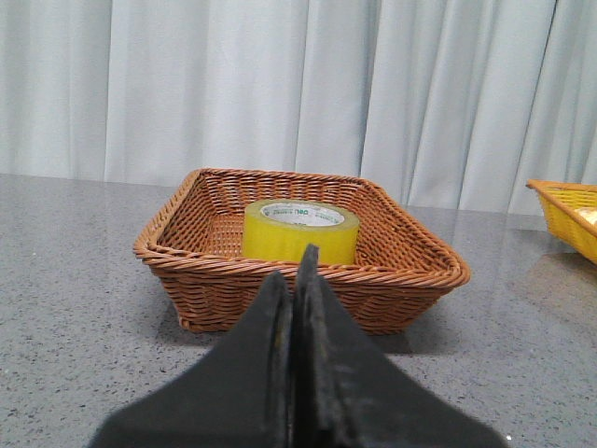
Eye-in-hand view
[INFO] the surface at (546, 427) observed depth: 0.274 m
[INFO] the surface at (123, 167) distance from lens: 0.771 m
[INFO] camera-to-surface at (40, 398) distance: 0.257 m
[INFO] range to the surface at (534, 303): 0.451 m
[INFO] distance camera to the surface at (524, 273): 0.531 m
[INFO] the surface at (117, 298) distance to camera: 0.379 m
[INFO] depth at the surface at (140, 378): 0.282 m
